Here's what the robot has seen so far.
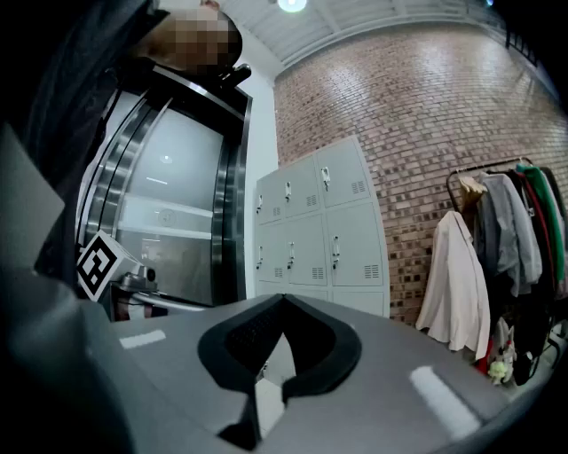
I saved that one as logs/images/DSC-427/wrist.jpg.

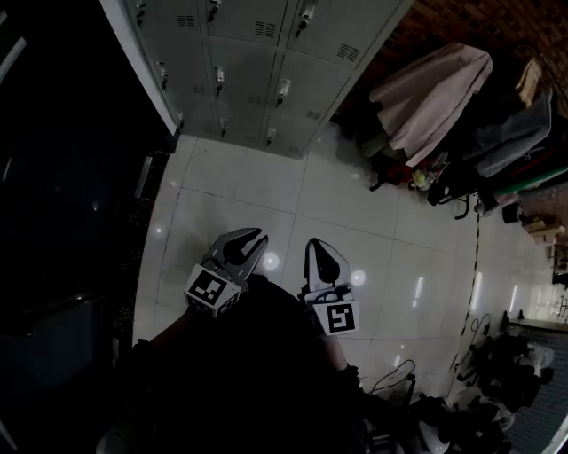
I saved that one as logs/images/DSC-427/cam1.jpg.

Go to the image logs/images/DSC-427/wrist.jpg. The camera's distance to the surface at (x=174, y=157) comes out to eight hundred fifty-two millimetres.
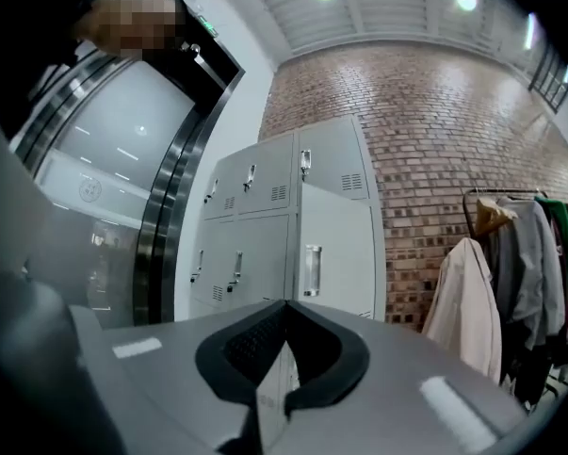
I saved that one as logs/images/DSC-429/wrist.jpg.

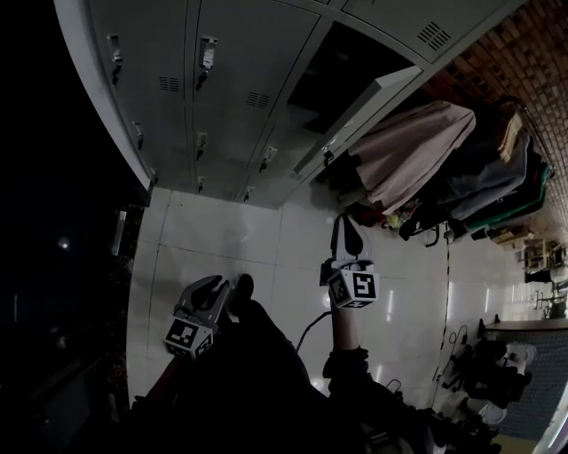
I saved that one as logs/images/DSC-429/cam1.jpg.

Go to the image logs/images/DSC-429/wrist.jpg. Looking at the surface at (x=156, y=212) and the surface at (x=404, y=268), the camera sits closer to the surface at (x=404, y=268).
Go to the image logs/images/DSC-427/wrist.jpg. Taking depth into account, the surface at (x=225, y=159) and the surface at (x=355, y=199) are one thousand two hundred seventy-five millimetres apart.
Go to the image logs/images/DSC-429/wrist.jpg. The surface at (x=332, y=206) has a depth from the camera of three hundred forty-six millimetres.
